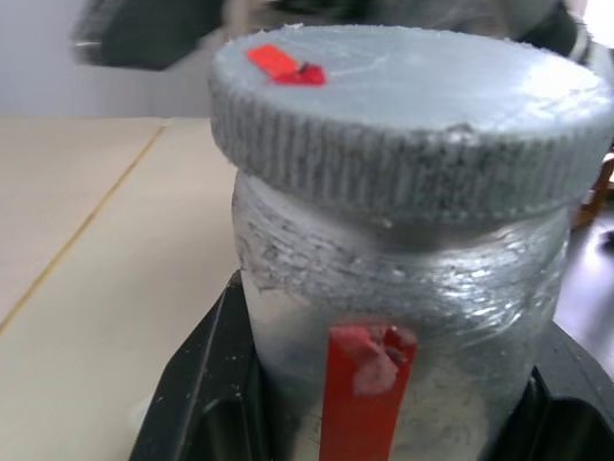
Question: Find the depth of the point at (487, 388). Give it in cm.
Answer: 5.7cm

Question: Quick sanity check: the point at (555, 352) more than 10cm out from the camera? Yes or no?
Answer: no

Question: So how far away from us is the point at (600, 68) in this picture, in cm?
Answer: 30.6cm

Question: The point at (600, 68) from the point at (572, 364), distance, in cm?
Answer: 32.2cm

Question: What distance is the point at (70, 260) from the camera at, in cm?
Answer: 36.8cm

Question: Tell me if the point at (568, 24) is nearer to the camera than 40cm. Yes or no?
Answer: yes

